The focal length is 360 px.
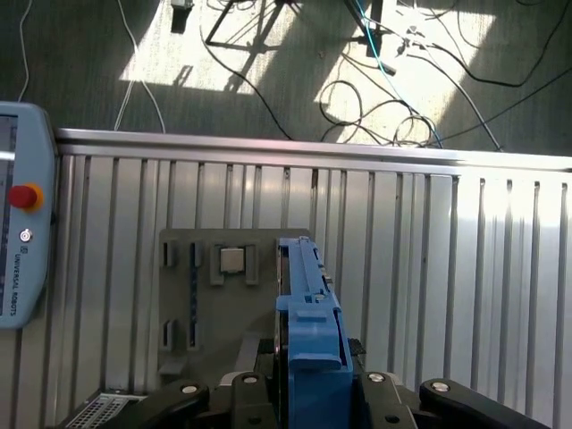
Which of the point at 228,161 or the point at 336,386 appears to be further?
the point at 228,161

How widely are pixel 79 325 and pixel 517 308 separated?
24.47 inches

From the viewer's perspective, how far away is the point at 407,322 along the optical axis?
0.498 m

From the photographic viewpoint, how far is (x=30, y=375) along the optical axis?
48.6cm

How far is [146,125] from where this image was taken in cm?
133.5

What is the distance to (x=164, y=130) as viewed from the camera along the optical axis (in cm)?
133.6

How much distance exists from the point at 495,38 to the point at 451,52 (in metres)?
0.185

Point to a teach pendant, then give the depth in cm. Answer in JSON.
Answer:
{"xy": [22, 232], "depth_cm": 45.4}

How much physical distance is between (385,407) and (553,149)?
1671 millimetres

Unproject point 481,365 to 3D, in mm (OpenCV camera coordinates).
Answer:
(280, 208, 498)

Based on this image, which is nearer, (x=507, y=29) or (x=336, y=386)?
(x=336, y=386)

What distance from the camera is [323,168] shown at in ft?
1.647

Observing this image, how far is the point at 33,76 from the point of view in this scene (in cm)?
134.1

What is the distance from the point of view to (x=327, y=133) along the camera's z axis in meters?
1.349

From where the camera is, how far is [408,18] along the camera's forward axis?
135.8 cm

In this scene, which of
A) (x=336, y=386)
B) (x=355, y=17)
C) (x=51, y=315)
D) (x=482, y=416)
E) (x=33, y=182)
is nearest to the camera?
(x=482, y=416)

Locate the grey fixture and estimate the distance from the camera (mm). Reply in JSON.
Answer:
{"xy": [188, 304], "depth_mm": 477}

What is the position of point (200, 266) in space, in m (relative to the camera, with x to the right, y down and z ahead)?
(-0.113, 0.066, 0.483)

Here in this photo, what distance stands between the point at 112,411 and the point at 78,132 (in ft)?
1.220
